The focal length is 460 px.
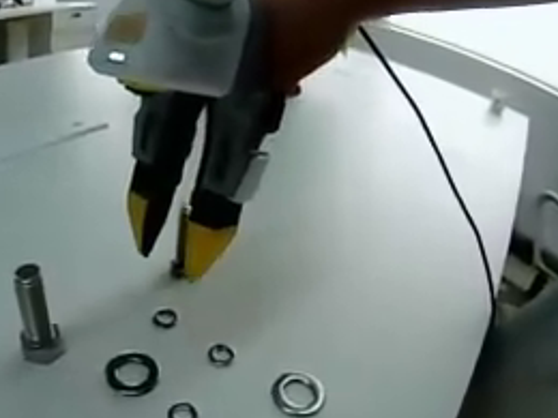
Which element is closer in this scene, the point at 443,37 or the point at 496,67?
the point at 496,67

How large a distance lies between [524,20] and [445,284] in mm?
2376

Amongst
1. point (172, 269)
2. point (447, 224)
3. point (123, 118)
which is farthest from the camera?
point (123, 118)

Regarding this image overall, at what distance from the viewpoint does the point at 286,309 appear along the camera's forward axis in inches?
13.79

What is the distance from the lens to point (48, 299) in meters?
0.307

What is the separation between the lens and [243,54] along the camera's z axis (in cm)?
22.5

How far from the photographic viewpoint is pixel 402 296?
15.67 inches

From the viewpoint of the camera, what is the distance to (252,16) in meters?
0.224

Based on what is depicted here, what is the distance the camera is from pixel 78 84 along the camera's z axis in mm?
851

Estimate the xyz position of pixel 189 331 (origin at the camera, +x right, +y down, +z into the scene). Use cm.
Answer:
(-6.3, 8.6, 30.9)

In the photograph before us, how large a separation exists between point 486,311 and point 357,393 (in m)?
0.195

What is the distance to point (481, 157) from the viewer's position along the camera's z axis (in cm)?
89.8

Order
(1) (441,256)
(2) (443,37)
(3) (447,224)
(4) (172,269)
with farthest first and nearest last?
(2) (443,37), (3) (447,224), (1) (441,256), (4) (172,269)

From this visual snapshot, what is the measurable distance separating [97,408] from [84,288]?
0.117m

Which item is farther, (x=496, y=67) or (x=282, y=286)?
(x=496, y=67)

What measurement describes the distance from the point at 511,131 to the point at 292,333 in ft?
4.130

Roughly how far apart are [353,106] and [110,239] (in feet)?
2.462

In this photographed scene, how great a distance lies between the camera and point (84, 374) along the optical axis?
0.834 ft

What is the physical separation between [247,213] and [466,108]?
119.8 centimetres

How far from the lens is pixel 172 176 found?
0.962 feet

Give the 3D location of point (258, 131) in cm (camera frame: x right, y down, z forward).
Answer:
(-1.1, -4.4, 25.4)

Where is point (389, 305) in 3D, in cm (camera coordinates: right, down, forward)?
(9.8, 8.1, 38.2)

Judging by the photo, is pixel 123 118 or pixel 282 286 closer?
pixel 282 286
